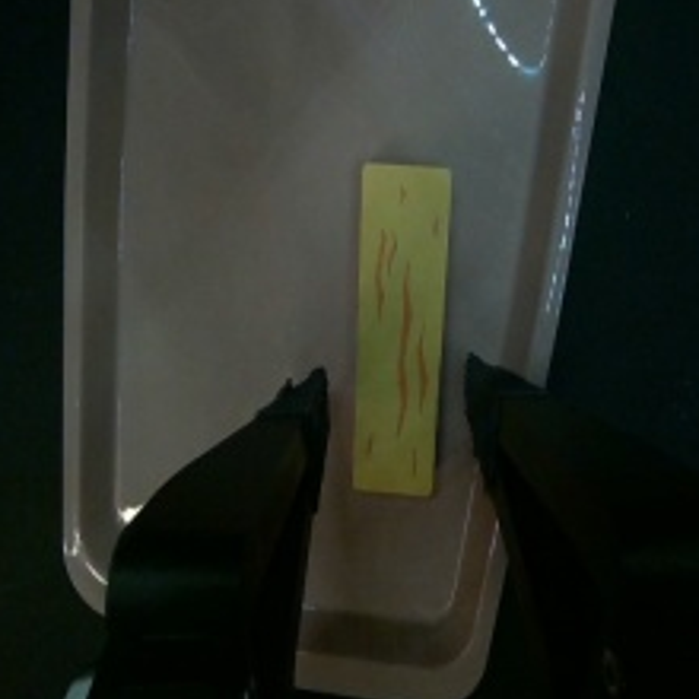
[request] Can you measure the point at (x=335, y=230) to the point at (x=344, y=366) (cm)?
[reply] around 3.1 cm
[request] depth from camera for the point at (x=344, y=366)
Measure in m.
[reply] around 0.155 m
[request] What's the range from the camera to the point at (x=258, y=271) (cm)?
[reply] around 15.5 cm
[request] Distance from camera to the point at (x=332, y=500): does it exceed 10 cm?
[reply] yes
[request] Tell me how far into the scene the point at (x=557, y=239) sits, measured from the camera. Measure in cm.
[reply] around 13.7 cm
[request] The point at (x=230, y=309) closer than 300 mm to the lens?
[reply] yes
